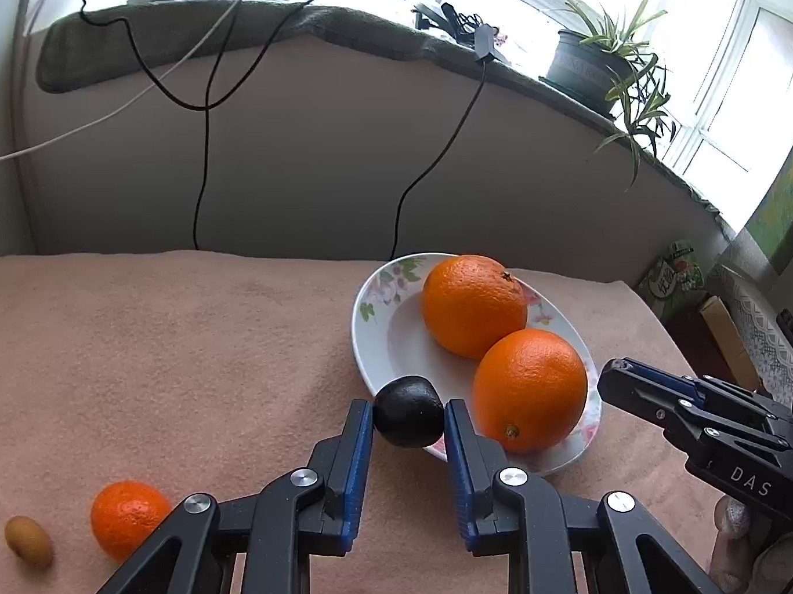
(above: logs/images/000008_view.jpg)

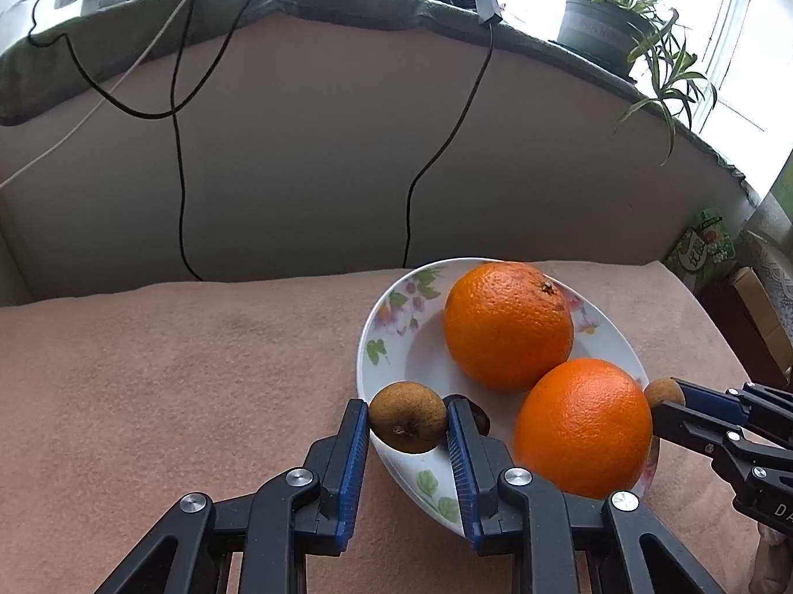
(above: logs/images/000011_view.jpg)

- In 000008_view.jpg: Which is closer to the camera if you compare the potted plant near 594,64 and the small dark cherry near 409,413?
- the small dark cherry
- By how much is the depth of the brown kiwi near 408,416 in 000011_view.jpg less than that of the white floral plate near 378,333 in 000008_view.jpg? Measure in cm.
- 10.2 cm
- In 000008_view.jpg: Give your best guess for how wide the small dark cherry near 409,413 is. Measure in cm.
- ~2.4 cm
